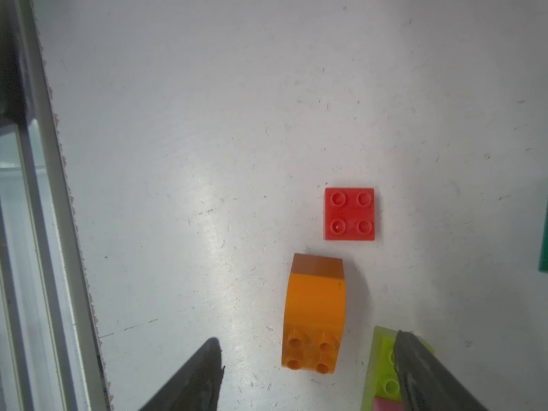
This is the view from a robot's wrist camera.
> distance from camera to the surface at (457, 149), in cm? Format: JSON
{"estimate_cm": 15.7}
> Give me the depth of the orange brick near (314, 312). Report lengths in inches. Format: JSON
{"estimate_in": 4.6}
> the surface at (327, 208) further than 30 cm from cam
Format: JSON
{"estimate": false}
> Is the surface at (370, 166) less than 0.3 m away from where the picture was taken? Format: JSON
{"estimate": true}
